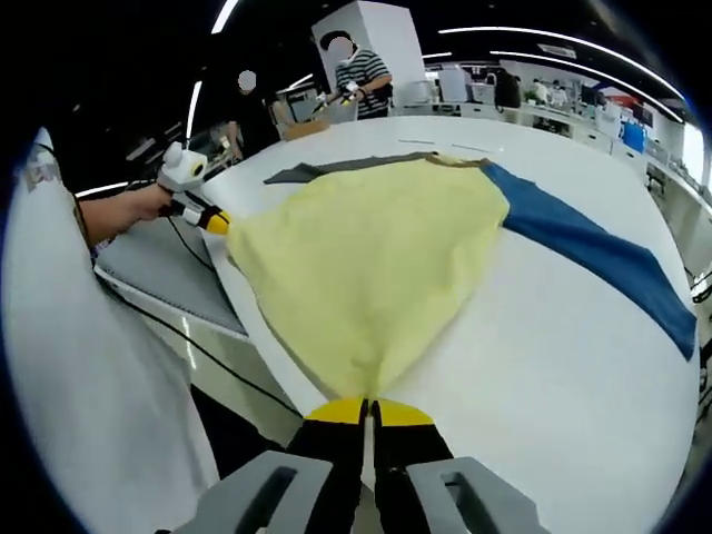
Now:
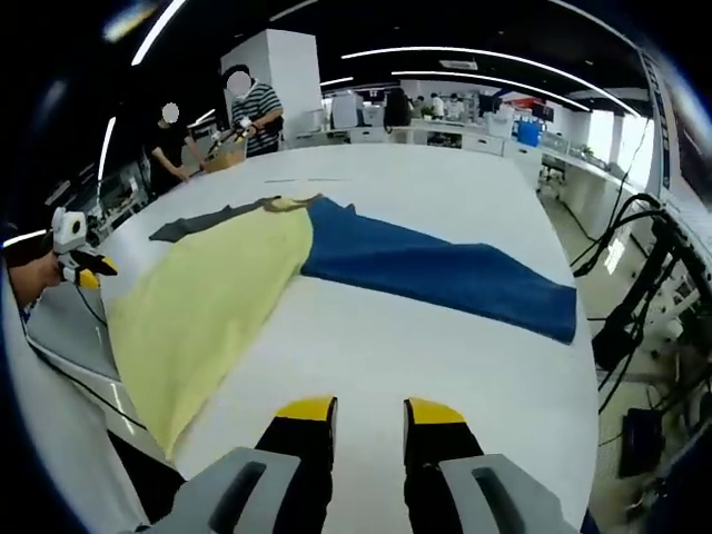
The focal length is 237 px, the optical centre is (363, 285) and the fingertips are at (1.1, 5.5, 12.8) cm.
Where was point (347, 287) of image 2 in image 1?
[552, 252]
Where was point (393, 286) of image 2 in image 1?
[590, 263]
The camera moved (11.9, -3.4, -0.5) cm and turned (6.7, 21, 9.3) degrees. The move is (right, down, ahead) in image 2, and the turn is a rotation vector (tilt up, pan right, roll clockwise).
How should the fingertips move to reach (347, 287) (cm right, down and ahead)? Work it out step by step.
Same point in image 1: (552, 252)
Lens distortion: too large to triangulate
Estimated depth ≈ 22.4 cm
Right of the camera = (x − centre x) × depth ÷ focal length = (347 − 363) × 22.4 ÷ 237 = -1.5 cm
Down from the camera = (y − centre y) × depth ÷ focal length = (287 − 285) × 22.4 ÷ 237 = 0.2 cm
Offset = (right, down, depth) − fingertips = (-1.5, 0.2, 22.4) − (1.1, 5.5, 12.8) = (-2.6, -5.3, 9.6) cm
Would the fingertips close on that exact spot? no
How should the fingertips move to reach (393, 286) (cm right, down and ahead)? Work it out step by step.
Same point in image 1: (590, 263)
Lens distortion: too large to triangulate
Estimated depth ≈ 21.9 cm
Right of the camera = (x − centre x) × depth ÷ focal length = (393 − 363) × 21.9 ÷ 237 = 2.8 cm
Down from the camera = (y − centre y) × depth ÷ focal length = (286 − 285) × 21.9 ÷ 237 = 0.1 cm
Offset = (right, down, depth) − fingertips = (2.8, 0.1, 21.9) − (1.1, 5.5, 12.8) = (1.7, -5.4, 9.1) cm
Would the fingertips close on that exact spot? no
